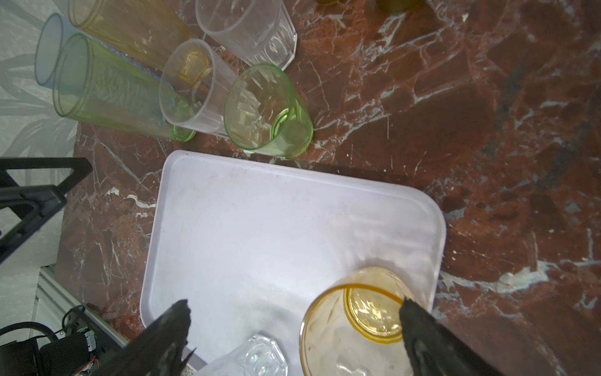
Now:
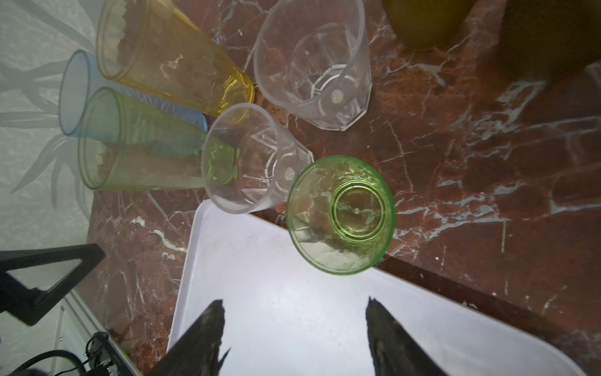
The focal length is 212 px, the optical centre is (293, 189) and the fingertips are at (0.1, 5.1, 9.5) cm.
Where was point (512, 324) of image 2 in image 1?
[398, 184]
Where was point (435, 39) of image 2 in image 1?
out of view
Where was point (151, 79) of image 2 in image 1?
[114, 28]
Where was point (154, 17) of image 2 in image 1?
out of view
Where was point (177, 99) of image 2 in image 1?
[138, 53]
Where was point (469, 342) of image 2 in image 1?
[370, 209]
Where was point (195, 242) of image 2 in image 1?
[164, 193]
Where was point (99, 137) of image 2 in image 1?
[70, 87]
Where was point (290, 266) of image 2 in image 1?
[244, 192]
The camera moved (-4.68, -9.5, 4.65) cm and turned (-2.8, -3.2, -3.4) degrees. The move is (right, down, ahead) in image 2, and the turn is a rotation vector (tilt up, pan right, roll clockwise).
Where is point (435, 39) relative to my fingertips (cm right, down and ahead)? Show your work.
Match in image 1: out of view, so can't triangulate
Estimated depth ≈ 17.4 cm
Right of the camera ≈ 11.7 cm
Down from the camera ≈ -11.5 cm
Offset = (right, down, depth) - fingertips = (11.7, -11.5, 17.4) - (0.1, 5.1, 9.5) = (11.6, -16.6, 7.9) cm
Between the fingers? no
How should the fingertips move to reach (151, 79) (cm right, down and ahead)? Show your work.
Match in image 1: (114, 28)
Lens distortion: small, but non-square pixels can throw off triangulation
Estimated depth ≈ 18.1 cm
Right of the camera ≈ -12.1 cm
Down from the camera ≈ -8.8 cm
Offset = (right, down, depth) - fingertips = (-12.1, -8.8, 18.1) - (0.1, 5.1, 9.5) = (-12.2, -13.9, 8.6) cm
Between the fingers? no
